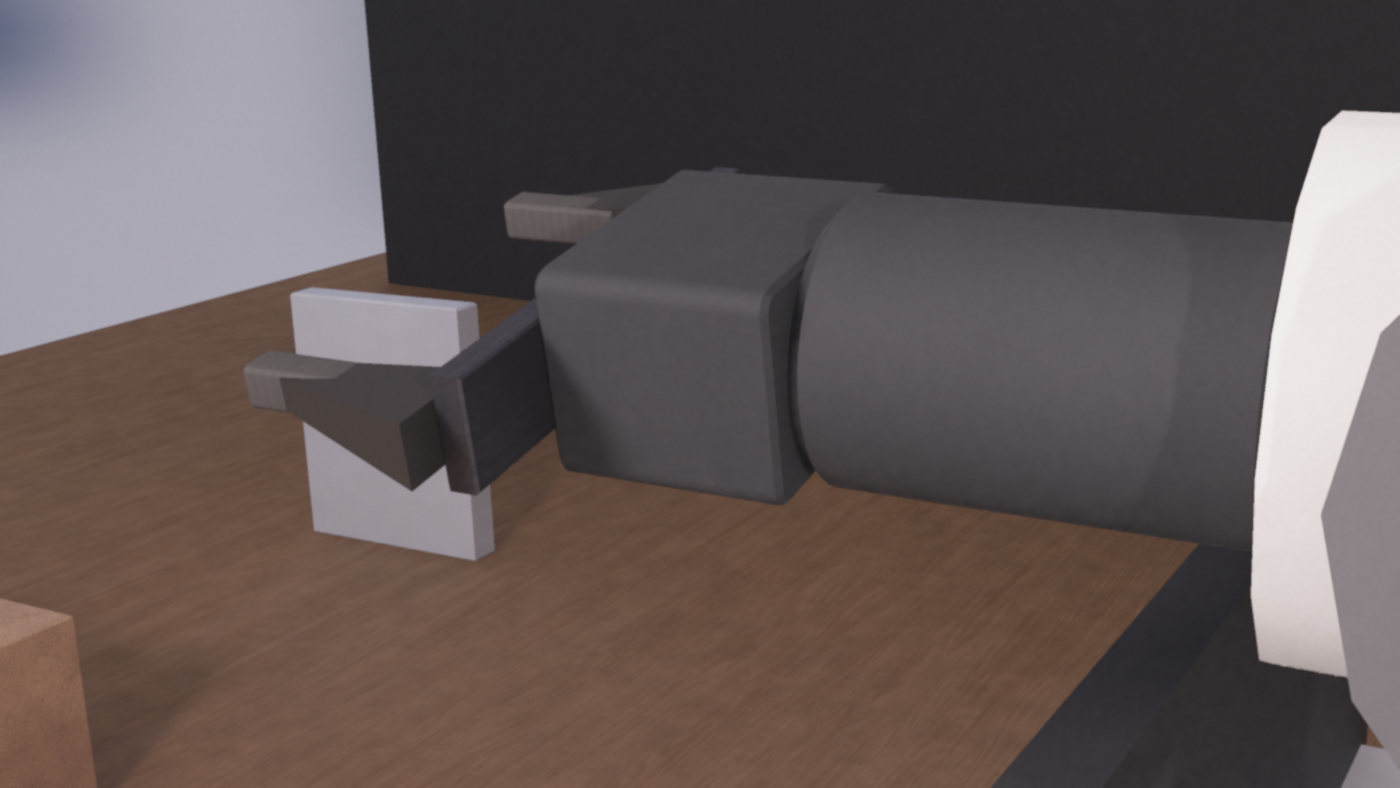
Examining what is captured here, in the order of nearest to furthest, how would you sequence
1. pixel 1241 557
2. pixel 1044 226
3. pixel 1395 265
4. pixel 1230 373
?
1. pixel 1395 265
2. pixel 1230 373
3. pixel 1044 226
4. pixel 1241 557

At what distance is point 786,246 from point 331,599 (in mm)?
2633

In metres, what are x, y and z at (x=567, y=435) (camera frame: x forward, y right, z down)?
(0.290, -0.022, 0.007)

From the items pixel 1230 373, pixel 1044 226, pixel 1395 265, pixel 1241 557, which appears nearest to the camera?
pixel 1395 265

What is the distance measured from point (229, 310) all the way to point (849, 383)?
16.386 feet

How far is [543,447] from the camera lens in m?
3.596

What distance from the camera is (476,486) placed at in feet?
0.897

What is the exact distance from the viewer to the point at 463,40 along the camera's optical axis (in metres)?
4.939

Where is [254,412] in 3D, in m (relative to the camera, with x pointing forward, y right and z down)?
(3.950, -1.012, 0.042)

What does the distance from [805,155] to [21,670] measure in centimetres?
270.7

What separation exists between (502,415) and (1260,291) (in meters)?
0.116

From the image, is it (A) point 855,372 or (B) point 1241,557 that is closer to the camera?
(A) point 855,372

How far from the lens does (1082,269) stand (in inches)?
9.90

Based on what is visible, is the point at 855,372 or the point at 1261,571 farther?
the point at 855,372

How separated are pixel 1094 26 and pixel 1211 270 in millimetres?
3751

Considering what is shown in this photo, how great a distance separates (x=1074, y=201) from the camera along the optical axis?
3.949 meters

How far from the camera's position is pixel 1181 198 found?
3.798 m

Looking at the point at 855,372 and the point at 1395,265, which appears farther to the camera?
the point at 855,372

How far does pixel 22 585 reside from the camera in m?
2.930

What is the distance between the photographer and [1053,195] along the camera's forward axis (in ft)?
13.044

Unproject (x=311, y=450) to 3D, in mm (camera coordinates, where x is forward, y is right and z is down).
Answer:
(3088, -690, 100)

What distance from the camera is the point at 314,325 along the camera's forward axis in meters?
3.010

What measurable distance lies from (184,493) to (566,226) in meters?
3.196
